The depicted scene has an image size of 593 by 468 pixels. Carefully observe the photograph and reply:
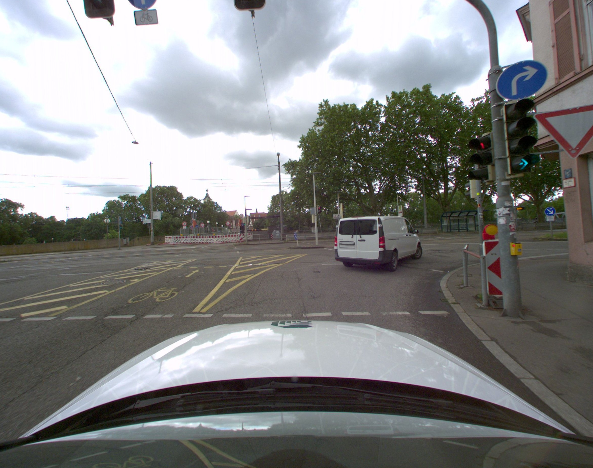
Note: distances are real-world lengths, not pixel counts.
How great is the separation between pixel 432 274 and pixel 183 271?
8496 mm

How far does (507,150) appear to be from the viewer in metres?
3.93

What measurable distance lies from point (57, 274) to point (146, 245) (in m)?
23.3

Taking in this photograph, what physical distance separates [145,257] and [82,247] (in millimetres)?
22211

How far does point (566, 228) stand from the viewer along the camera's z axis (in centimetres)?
578

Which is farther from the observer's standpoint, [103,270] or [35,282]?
[103,270]

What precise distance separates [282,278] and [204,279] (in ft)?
7.93

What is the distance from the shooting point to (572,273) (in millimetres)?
5713

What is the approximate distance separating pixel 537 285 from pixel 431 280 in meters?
2.13

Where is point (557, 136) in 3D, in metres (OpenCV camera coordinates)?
(3.84, -1.42, 3.74)

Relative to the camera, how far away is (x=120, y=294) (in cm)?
589

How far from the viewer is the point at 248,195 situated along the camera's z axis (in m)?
26.8

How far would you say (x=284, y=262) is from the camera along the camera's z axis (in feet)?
36.3

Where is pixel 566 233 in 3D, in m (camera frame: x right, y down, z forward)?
(6.09, -0.02, 5.78)

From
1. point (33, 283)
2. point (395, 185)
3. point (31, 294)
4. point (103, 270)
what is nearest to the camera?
point (31, 294)

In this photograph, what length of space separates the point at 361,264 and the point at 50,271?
553 inches

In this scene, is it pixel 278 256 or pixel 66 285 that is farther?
pixel 278 256

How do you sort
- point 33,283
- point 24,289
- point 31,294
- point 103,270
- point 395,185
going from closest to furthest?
point 31,294, point 24,289, point 33,283, point 103,270, point 395,185

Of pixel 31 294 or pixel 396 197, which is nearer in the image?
pixel 31 294

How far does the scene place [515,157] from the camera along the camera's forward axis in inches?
154

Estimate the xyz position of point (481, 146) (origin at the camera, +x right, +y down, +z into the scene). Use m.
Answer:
(3.24, -1.53, 4.41)

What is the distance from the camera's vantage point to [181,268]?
9913 mm

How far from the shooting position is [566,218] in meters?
5.77
